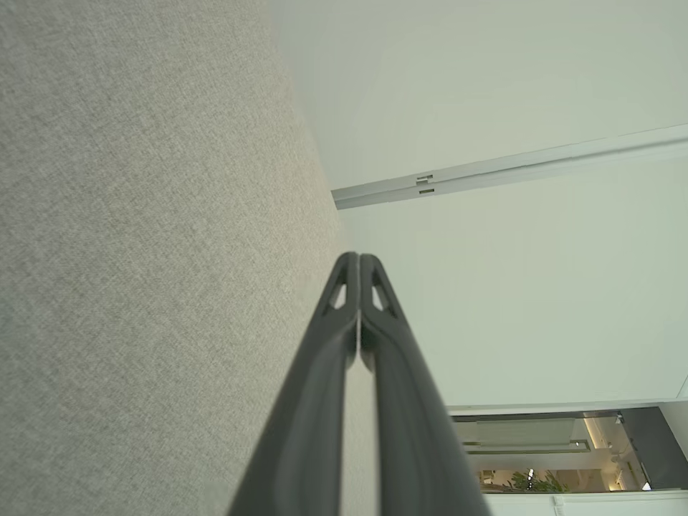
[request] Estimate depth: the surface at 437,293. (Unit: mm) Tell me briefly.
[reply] About 917 millimeters from the camera.
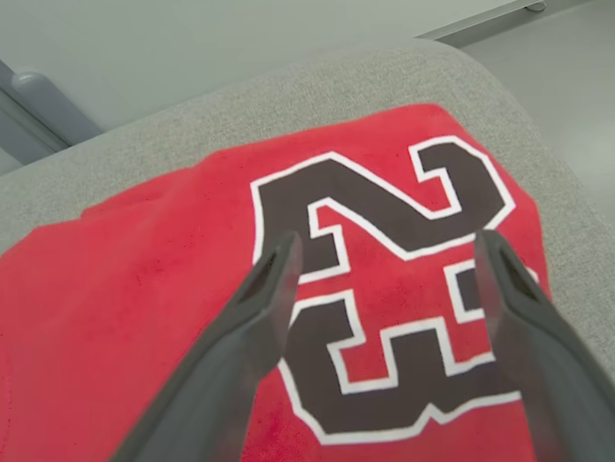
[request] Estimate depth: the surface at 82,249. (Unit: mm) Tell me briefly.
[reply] About 225 millimeters from the camera.
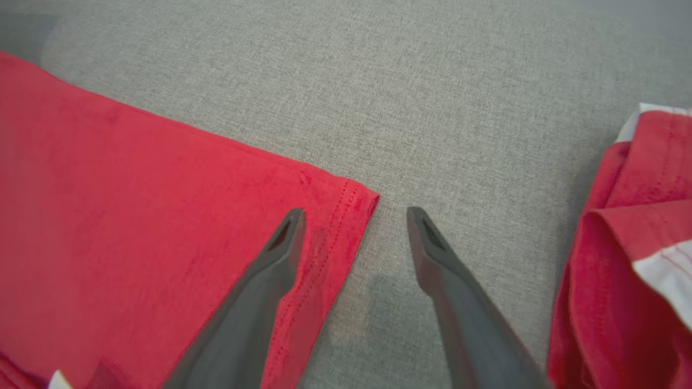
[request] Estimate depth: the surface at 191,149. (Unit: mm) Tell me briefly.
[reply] About 147 millimeters from the camera.
